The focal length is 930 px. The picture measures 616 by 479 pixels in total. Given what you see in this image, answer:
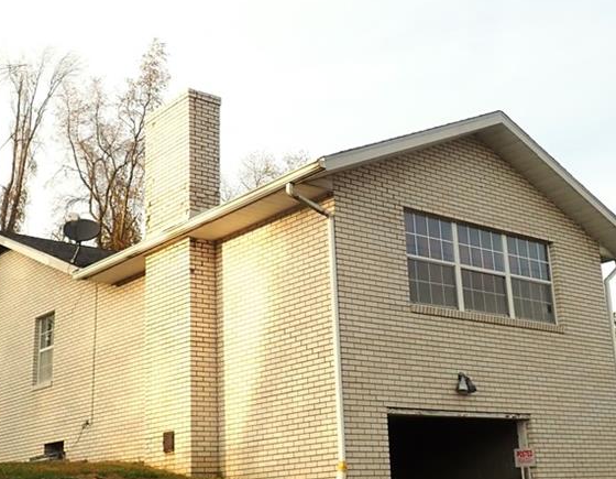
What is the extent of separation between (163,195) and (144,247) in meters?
0.97

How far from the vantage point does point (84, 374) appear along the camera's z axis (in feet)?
52.7

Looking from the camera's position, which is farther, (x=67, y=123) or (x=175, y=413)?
(x=67, y=123)

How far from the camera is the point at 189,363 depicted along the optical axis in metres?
12.8

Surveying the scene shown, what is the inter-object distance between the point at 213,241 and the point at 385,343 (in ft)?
10.8

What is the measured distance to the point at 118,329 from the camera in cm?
1540

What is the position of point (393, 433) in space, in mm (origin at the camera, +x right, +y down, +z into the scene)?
(1433, 3251, 15527)

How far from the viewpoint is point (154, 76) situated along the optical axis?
35019 mm

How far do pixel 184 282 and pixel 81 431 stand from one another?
411cm

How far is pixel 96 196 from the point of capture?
34626 mm

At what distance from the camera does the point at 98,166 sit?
34.8 meters

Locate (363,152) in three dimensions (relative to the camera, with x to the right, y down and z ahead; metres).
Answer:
(0.70, -1.10, 11.70)

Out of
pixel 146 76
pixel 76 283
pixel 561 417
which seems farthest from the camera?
pixel 146 76

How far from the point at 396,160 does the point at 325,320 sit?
2722 millimetres

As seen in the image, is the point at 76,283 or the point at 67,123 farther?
the point at 67,123

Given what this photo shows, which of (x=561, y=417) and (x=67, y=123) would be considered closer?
(x=561, y=417)

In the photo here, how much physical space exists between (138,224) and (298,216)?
72.5ft

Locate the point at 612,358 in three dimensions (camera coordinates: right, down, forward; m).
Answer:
(4.98, 1.94, 15.11)

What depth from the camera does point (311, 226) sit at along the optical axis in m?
12.1

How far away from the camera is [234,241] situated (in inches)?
525

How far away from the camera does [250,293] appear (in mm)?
12811

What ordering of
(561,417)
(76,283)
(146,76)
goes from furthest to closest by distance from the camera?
(146,76) > (76,283) > (561,417)

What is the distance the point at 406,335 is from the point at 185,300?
3.27 meters
